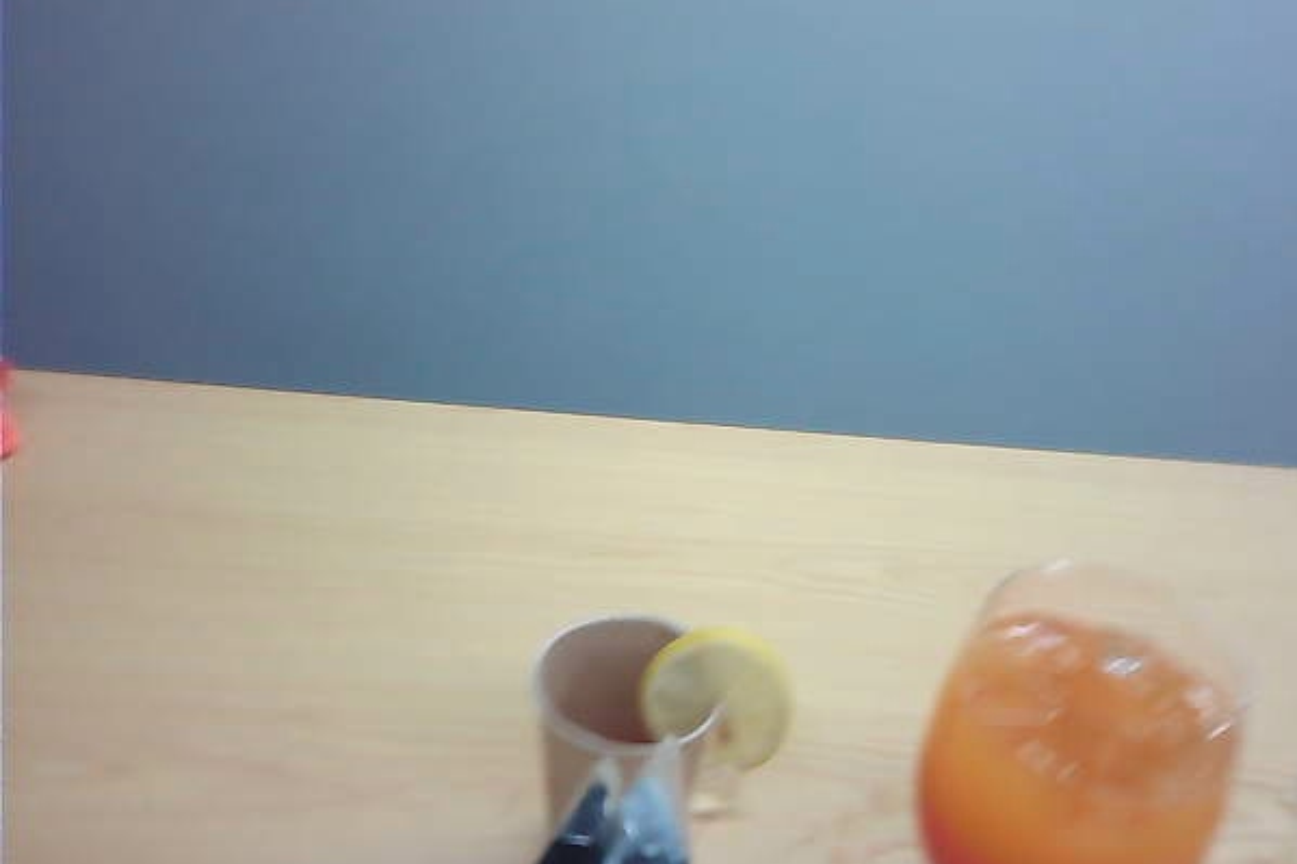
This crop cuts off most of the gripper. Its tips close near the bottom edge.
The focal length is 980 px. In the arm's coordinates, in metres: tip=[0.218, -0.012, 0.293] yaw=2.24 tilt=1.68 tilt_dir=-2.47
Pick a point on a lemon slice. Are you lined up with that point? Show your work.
Lemon slice: at (722, 691)
Where the gripper would land, going straight down: below the picture
Error right in the picture ~ 0.022 m
Error up in the picture ~ 0.231 m
Picture right, in the arm's axes = (cos(yaw), sin(yaw)) = (cos(2.24), sin(2.24)) = (-0.620, 0.784)
Picture up, in the arm's axes = (-sin(yaw), cos(yaw)) = (-0.784, -0.620)
Move = error right * picture right + error up * picture up = 0.022 * (-0.620, 0.784) + 0.231 * (-0.784, -0.620) = (-0.195, -0.126) m
Goal = tip + move = (0.218, -0.012) + (-0.195, -0.126) = (0.023, -0.138) m
Distance to move = sqrt((-0.195)**2 + (-0.126)**2) = 0.232 m
Lined up (within 0.02 m)? 0.232 >= 0.02, so no
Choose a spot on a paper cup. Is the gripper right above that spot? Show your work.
Paper cup: at (596, 702)
Where the gripper would land, going straight down: below the picture
Error right in the picture ~ -0.028 m
Error up in the picture ~ 0.261 m
Picture right, in the arm's axes = (cos(yaw), sin(yaw)) = (cos(2.24), sin(2.24)) = (-0.620, 0.784)
Picture up, in the arm's axes = (-sin(yaw), cos(yaw)) = (-0.784, -0.620)
Move = error right * picture right + error up * picture up = -0.028 * (-0.620, 0.784) + 0.261 * (-0.784, -0.620) = (-0.187, -0.184) m
Goal = tip + move = (0.218, -0.012) + (-0.187, -0.184) = (0.031, -0.196) m
Distance to move = sqrt((-0.187)**2 + (-0.184)**2) = 0.262 m
Lined up (within 0.02 m)? 0.262 >= 0.02, so no
